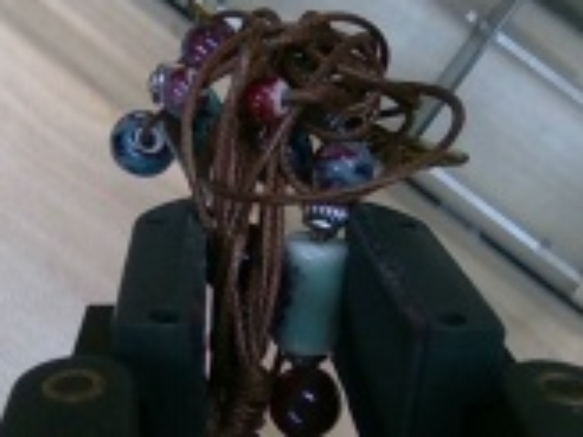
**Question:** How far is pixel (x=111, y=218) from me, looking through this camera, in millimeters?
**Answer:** 198 millimeters

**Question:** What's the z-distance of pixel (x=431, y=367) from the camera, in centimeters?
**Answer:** 7.5 centimeters

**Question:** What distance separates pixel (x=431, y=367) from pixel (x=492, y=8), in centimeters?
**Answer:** 15.2 centimeters

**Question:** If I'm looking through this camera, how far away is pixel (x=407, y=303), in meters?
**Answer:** 0.080 meters

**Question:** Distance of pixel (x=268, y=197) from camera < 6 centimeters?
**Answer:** no

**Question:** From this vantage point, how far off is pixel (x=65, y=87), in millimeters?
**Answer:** 197 millimeters

